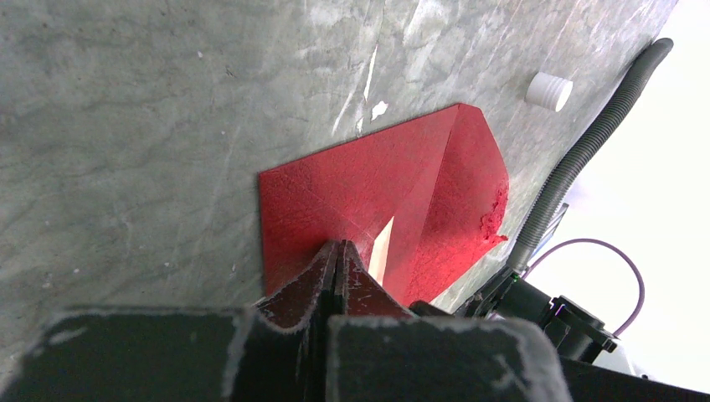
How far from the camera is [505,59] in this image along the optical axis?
18.6cm

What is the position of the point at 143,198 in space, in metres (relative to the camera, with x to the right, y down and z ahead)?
(-0.049, -0.001, 0.084)

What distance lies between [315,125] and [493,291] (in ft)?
1.425

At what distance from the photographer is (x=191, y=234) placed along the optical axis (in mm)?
99

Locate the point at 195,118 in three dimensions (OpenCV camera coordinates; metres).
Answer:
(-0.037, -0.020, 0.084)

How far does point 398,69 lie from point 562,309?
1.464 ft

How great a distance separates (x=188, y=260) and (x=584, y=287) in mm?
818

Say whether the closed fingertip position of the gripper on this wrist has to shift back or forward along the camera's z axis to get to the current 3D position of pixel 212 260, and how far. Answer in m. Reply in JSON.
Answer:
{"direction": "back", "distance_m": 0.040}

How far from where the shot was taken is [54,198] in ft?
0.233

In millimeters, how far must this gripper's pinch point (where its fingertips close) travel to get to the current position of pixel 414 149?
54

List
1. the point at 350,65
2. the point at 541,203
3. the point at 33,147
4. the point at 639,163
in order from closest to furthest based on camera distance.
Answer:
1. the point at 33,147
2. the point at 350,65
3. the point at 541,203
4. the point at 639,163

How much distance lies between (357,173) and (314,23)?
5.9cm

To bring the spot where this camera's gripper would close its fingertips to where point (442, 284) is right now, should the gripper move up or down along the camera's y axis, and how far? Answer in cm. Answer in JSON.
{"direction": "down", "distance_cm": 4.2}

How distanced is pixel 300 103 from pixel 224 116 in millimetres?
24

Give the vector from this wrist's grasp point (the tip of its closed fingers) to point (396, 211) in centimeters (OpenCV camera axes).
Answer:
(2.7, -1.3, 2.8)

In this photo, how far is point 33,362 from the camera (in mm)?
31

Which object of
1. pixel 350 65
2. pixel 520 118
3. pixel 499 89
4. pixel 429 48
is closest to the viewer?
pixel 350 65

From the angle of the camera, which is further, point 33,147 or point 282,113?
point 282,113

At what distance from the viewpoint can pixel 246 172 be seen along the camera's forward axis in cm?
10.2

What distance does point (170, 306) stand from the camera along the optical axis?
10.6 centimetres

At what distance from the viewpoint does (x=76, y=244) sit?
0.078m

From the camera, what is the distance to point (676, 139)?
0.563 meters

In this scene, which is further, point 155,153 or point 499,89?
point 499,89

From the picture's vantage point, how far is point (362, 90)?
12.0cm

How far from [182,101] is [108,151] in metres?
0.018

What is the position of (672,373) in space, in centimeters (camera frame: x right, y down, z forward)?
(58.1, 31.1, 65.3)

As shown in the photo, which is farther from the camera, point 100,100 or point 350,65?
point 350,65
